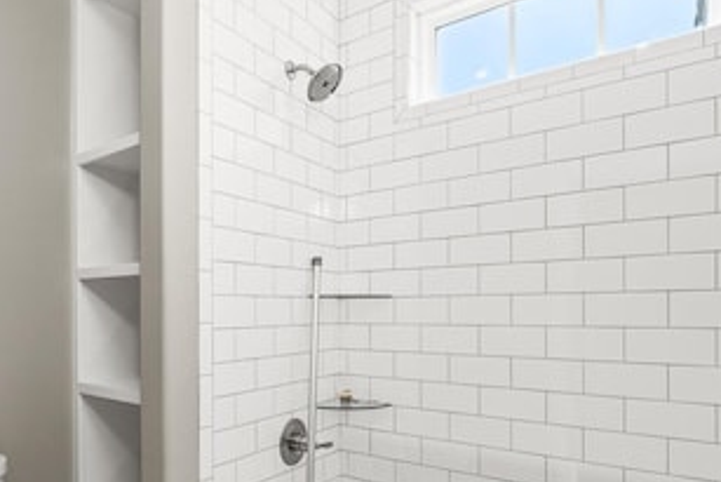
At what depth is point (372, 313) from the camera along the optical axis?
2.09m

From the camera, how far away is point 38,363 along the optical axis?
163 centimetres

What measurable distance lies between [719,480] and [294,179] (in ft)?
4.86

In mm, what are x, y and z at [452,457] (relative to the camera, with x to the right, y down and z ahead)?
(291, 744, 1872)

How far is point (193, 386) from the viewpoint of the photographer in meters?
1.44

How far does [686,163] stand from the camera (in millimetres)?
1700

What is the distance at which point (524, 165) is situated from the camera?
1890mm

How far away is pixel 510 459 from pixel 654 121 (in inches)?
41.6

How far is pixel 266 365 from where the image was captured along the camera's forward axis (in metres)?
1.73

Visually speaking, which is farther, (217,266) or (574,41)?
(574,41)

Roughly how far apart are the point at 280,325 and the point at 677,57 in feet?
4.39

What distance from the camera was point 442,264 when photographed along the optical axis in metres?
1.98

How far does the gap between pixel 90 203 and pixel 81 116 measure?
0.99 feet

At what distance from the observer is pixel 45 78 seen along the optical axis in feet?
5.87

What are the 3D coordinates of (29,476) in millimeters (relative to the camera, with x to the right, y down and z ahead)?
(-1085, 768, 1551)

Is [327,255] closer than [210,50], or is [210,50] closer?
[210,50]

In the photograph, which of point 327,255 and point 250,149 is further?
point 327,255

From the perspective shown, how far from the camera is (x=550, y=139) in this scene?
1865 mm

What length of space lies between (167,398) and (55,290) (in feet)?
2.28

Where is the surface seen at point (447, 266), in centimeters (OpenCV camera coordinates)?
(27, 11, 197)

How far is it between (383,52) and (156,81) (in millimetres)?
982
